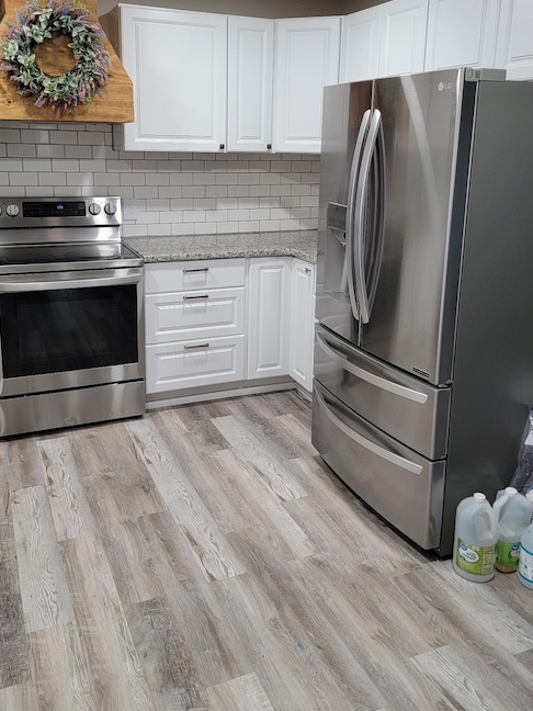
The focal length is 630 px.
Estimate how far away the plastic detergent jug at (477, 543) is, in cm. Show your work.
Edge pixels: (478, 492), (472, 581)
Actual size ≈ 31.2 cm
Size in pixels = √((478 - 472)² + (581 - 492)²) = 89 px
Distance from the camera = focal length × actual size / size in pixels = 630 × 31.2 / 89 = 220.9 cm
